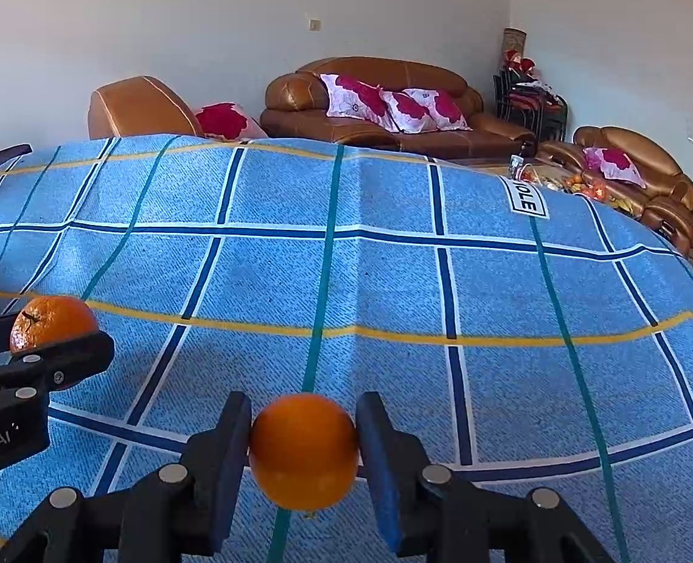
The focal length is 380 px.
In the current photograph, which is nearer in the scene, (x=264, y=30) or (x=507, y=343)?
(x=507, y=343)

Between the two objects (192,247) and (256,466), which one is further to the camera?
(192,247)

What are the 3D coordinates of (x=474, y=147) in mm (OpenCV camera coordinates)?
(920, -944, 2412)

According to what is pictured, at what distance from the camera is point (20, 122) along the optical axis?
1.485m

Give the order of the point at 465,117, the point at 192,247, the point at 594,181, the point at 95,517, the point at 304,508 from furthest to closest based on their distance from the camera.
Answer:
the point at 465,117
the point at 594,181
the point at 192,247
the point at 304,508
the point at 95,517

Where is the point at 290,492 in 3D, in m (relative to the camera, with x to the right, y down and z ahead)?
(-0.015, 0.063, 0.098)

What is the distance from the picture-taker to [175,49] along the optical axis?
1.877m

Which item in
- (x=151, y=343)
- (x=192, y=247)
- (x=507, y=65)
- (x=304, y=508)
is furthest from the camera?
(x=507, y=65)

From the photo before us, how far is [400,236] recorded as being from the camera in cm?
25.1

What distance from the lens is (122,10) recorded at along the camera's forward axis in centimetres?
152.2

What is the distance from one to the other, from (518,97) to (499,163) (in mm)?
1201

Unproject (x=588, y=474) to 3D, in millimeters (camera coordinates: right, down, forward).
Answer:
(121, 89, 135)

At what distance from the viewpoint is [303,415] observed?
107 millimetres

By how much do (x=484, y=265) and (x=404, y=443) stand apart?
0.175 meters

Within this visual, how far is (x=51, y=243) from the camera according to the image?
246 millimetres

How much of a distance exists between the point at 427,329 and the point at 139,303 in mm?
176

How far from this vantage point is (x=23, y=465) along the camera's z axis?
0.359ft

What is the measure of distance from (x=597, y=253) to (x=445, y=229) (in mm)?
132

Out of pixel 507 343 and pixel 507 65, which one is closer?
pixel 507 343

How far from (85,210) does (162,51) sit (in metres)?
2.303

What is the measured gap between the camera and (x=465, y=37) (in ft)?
9.994

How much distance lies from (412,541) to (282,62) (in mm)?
2839

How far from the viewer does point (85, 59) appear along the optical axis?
1.563 m
